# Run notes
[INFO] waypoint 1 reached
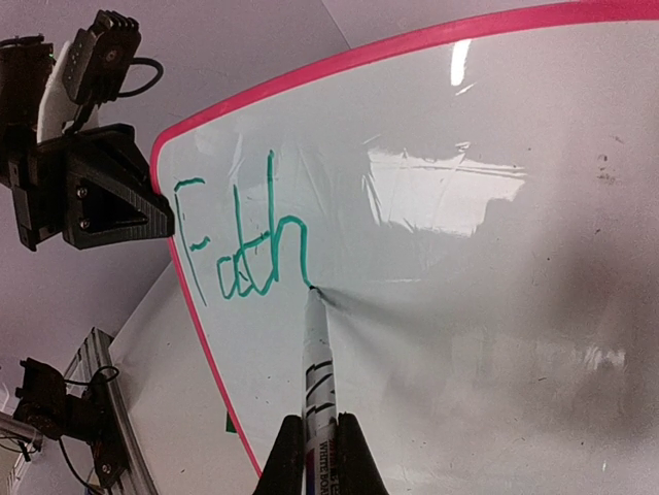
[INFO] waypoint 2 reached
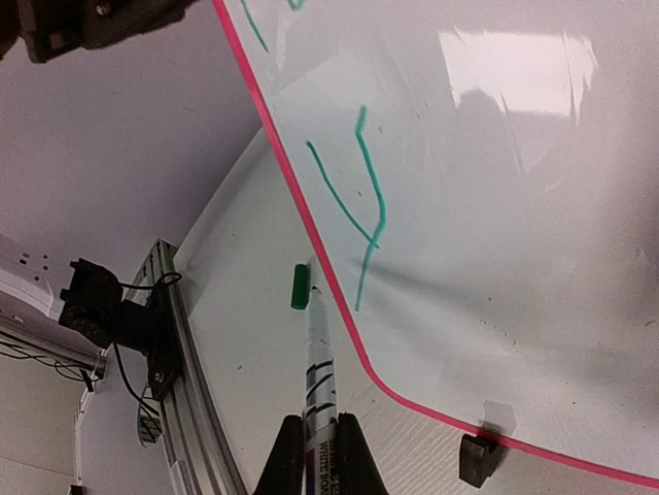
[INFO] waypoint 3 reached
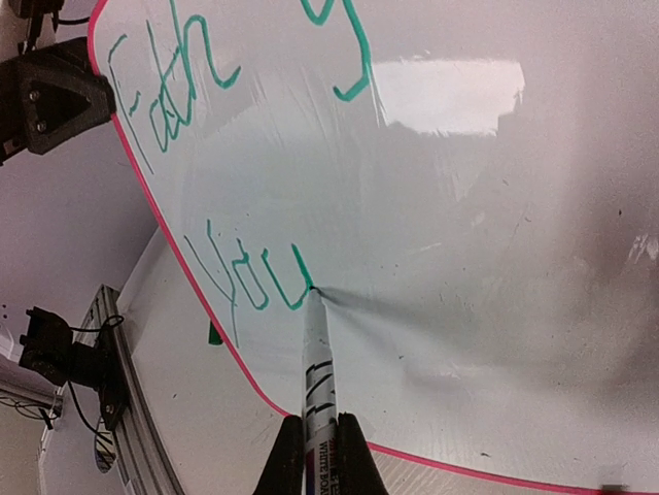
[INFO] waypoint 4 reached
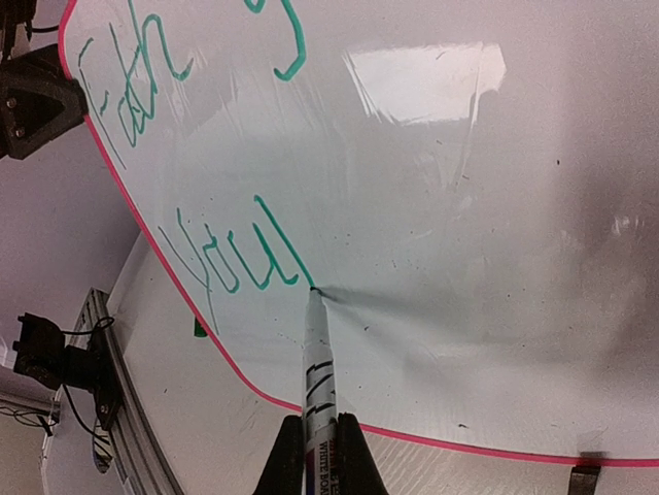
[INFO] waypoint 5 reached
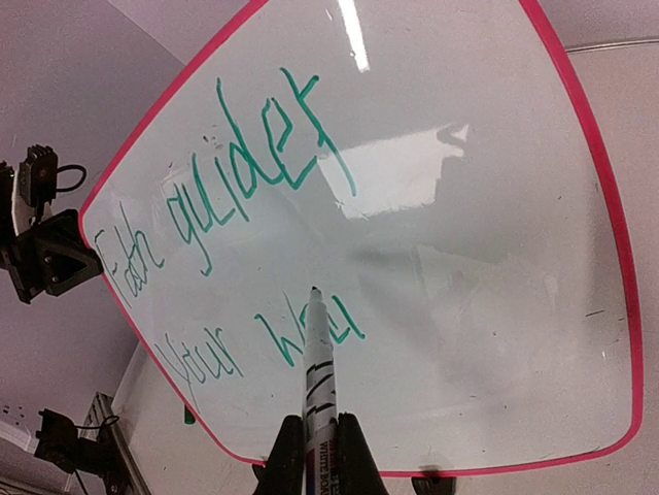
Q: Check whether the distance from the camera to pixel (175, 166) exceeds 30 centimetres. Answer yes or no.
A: no
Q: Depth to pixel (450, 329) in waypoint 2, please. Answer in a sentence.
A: Pixel (450, 329) in waypoint 2 is at a depth of 13.1 centimetres.
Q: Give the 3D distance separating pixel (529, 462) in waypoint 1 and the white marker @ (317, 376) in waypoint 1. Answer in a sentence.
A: The estimated distance from the white marker @ (317, 376) in waypoint 1 to pixel (529, 462) in waypoint 1 is 10.1 centimetres.
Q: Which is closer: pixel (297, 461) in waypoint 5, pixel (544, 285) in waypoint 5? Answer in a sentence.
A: Depth-wise, of pixel (297, 461) in waypoint 5 and pixel (544, 285) in waypoint 5, the nearer is pixel (297, 461) in waypoint 5.
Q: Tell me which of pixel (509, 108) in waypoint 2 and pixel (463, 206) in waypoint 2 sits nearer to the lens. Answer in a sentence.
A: For pixel (509, 108) in waypoint 2 versus pixel (463, 206) in waypoint 2, closer to the camera is pixel (509, 108) in waypoint 2.
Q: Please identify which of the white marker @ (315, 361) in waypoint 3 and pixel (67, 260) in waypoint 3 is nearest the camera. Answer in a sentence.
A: For the white marker @ (315, 361) in waypoint 3 versus pixel (67, 260) in waypoint 3, closer to the camera is the white marker @ (315, 361) in waypoint 3.
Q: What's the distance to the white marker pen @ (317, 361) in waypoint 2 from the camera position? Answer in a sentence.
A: The z-distance from the camera to the white marker pen @ (317, 361) in waypoint 2 is 11.3 centimetres.
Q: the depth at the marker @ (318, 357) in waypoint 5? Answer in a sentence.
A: Measured from the camera, the marker @ (318, 357) in waypoint 5 is 11.1 centimetres away.
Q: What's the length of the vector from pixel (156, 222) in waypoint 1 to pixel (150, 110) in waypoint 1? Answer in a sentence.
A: Pixel (150, 110) in waypoint 1 lies at a distance from pixel (156, 222) in waypoint 1 of about 41.2 centimetres.
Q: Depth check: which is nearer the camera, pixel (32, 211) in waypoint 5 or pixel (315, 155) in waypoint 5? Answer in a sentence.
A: Of pixel (32, 211) in waypoint 5 and pixel (315, 155) in waypoint 5, the one in front from the camera's view is pixel (315, 155) in waypoint 5.
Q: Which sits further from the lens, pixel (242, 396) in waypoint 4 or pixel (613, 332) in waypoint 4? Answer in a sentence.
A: Between pixel (613, 332) in waypoint 4 and pixel (242, 396) in waypoint 4, the object deeper in the scene is pixel (242, 396) in waypoint 4.
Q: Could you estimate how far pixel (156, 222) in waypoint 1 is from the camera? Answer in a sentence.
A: The camera is separated from pixel (156, 222) in waypoint 1 by 18.7 centimetres.
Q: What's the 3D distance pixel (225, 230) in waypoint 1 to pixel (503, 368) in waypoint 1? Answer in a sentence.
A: Taking depth into account, pixel (225, 230) in waypoint 1 and pixel (503, 368) in waypoint 1 are 13.3 centimetres apart.
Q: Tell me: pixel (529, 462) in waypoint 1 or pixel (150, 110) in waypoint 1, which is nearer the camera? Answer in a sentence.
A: Comparing how far pixel (529, 462) in waypoint 1 and pixel (150, 110) in waypoint 1 are from the camera, the nearer is pixel (529, 462) in waypoint 1.
